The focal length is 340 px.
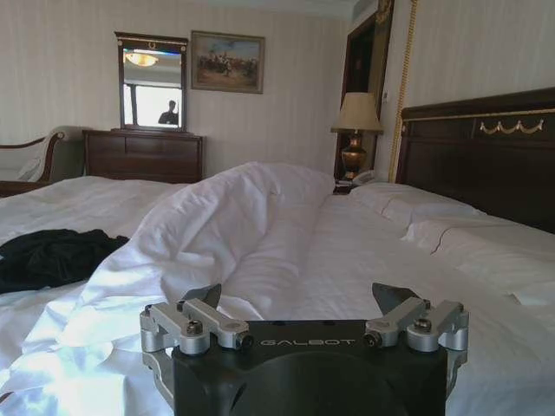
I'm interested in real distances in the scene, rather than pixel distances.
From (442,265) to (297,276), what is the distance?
1.829ft

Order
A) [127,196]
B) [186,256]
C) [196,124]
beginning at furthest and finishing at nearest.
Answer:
[196,124], [127,196], [186,256]

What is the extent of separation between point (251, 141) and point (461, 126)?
8.503ft

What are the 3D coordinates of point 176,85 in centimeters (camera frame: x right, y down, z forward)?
(-113.1, -140.3, 374.7)

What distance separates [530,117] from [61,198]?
6.668 ft

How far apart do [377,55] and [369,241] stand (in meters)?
2.28

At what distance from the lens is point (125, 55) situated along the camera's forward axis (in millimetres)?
3600

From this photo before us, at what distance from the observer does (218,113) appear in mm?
3900

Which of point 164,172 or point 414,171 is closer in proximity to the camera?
point 414,171

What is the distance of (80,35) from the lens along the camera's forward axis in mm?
3544

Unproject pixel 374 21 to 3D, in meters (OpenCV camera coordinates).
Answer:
(0.868, -1.753, 3.105)

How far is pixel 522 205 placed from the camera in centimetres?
141.6

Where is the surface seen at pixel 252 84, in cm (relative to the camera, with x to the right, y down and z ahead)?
(-30.0, -145.4, 386.6)

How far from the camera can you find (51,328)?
0.45m

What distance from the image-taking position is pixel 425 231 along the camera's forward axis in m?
1.29

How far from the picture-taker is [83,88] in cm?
366.4

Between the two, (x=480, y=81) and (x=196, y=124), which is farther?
(x=196, y=124)

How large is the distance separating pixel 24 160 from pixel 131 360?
4.12m

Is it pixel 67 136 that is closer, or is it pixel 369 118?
pixel 369 118

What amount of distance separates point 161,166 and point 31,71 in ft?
5.71

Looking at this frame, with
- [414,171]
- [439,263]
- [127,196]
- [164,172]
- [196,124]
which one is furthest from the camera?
[196,124]

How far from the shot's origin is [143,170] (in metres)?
3.47

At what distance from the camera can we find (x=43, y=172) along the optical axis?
3123 millimetres
